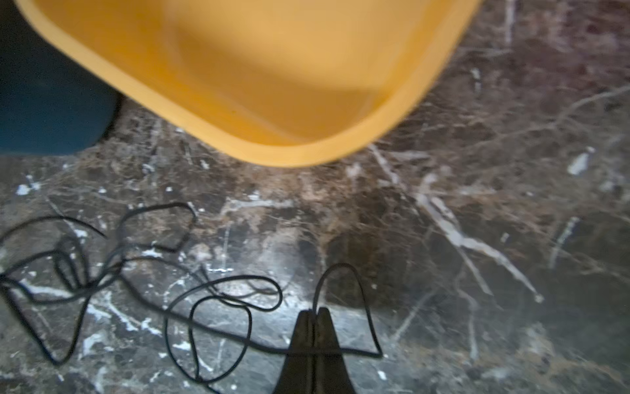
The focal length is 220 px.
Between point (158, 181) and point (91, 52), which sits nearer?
point (91, 52)

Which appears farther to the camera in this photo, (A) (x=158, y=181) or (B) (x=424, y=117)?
(A) (x=158, y=181)

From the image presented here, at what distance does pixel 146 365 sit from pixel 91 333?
0.047 metres

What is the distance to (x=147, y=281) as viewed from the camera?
14.8cm

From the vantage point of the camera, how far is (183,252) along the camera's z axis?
0.143 metres

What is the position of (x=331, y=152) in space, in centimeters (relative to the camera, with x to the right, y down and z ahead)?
(0.5, -1.1, 6.3)

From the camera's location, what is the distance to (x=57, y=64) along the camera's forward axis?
0.347ft

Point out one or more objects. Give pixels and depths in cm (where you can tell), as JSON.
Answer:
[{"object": "black cable", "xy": [340, 265]}, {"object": "marble table", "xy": [477, 222], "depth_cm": 11.8}]

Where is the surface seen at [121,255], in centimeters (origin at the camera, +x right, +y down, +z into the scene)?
(-13.2, 3.9, 15.0)

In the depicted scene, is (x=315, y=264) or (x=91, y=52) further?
(x=315, y=264)

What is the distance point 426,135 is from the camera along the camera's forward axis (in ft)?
0.395

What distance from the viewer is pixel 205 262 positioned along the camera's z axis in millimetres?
141

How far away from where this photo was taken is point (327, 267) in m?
0.130

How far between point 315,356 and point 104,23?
152 mm

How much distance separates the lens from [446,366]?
0.123 meters

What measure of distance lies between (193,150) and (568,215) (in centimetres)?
21.2

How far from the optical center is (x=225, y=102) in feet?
0.428

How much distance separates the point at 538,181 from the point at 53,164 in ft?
0.994
